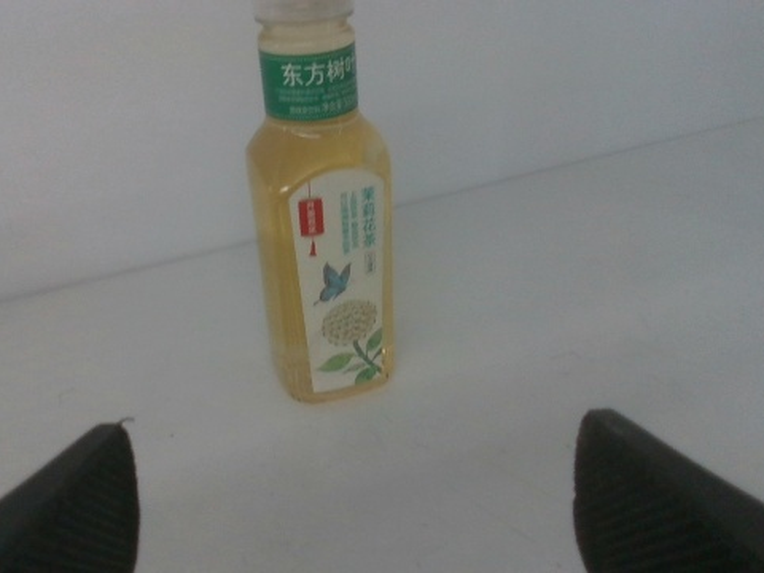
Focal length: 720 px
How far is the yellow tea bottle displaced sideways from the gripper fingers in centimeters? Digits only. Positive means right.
-0.9
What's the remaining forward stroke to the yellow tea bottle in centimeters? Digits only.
20.1
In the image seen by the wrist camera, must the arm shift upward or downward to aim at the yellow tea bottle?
up
